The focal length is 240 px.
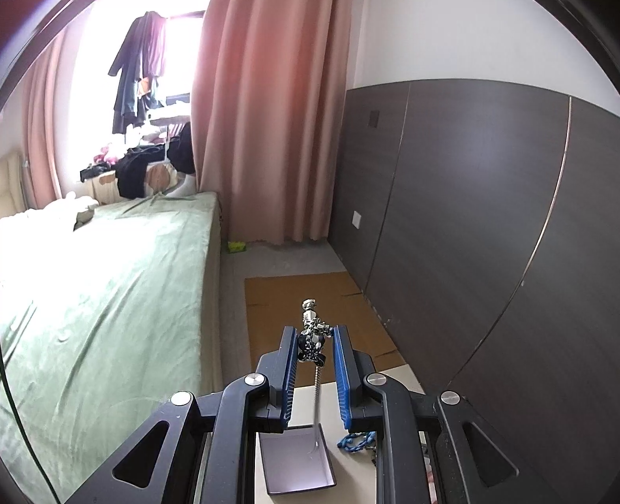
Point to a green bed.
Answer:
[95,311]

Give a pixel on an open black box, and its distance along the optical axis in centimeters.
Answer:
[296,465], 28.6 centimeters

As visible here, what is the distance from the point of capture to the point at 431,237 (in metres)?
0.840

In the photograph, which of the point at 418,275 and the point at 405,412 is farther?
the point at 418,275

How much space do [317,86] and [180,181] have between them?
40.92 inches

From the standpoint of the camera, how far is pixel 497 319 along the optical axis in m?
0.544

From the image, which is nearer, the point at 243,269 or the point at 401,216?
the point at 401,216

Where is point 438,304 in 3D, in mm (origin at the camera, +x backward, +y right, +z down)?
(-800, 479, 188)

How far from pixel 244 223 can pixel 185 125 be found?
79.2 centimetres

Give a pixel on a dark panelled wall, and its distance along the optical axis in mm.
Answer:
(470, 232), 657 mm

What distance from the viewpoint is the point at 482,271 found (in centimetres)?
61.3

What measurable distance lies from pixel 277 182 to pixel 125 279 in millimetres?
1067

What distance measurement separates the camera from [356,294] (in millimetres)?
1386

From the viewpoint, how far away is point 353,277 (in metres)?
1.504

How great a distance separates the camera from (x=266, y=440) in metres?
0.322

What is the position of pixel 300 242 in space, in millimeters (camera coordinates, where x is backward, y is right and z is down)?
(-1853, -75, -74)

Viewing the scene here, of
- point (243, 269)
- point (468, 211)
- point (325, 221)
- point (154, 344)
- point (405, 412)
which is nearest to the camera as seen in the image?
point (405, 412)

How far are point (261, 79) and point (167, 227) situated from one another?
0.990m

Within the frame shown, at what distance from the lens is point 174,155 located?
130.7 cm

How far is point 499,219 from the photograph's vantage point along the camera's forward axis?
0.543 meters
